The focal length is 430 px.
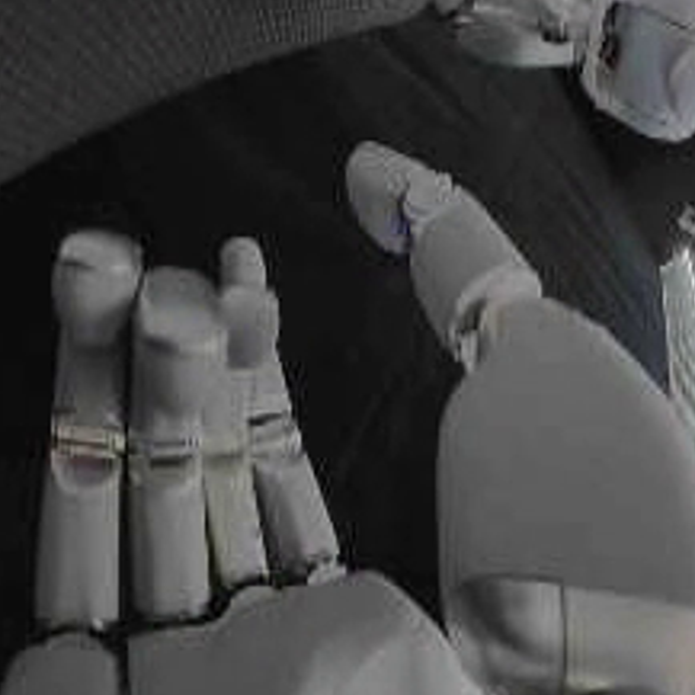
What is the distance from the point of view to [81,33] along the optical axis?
7.15 inches

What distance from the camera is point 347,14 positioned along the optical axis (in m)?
0.456

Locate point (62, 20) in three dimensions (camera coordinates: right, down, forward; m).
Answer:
(-0.143, -0.130, 0.164)

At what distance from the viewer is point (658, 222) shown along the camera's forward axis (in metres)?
2.414

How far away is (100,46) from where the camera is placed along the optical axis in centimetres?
20.2

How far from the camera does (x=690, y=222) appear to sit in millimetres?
2279

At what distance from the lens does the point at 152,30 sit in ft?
0.749

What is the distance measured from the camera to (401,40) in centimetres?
136.5

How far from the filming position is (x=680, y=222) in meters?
2.321

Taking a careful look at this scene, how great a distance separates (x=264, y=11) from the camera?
31.6 centimetres

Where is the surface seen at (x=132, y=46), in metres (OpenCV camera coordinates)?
(-0.135, -0.150, 0.225)
